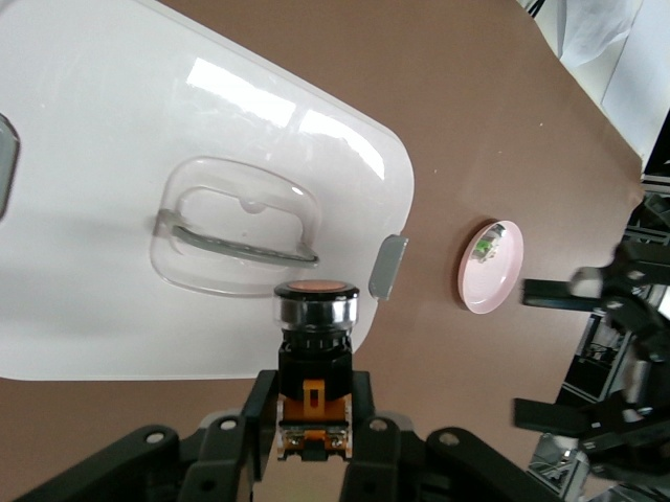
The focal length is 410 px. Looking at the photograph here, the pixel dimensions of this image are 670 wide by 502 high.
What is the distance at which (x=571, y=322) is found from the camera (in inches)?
43.18

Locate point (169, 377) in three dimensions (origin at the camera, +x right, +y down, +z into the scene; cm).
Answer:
(-12.3, 8.8, 29.3)

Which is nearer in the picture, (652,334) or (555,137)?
(652,334)

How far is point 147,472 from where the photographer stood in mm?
102

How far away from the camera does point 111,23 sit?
0.215 m

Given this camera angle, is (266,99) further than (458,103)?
No

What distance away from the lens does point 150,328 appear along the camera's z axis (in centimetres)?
27.4

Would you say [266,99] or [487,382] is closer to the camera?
[266,99]

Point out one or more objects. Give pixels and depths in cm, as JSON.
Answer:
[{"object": "orange switch", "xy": [314, 314], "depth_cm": 13.7}, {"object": "white box", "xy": [105, 209], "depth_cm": 23.8}, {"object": "pink plate", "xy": [493, 274], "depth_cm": 77.2}]

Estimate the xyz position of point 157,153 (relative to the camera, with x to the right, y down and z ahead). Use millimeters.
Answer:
(-110, -63, 247)

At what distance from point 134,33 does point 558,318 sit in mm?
1103

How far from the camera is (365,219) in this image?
1.179 ft

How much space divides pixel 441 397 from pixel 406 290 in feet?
0.941

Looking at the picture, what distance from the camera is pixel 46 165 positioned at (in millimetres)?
215

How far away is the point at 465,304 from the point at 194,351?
0.560 metres

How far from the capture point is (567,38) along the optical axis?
72.6 cm

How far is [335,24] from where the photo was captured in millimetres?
456

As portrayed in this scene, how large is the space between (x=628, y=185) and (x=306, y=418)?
4.095ft
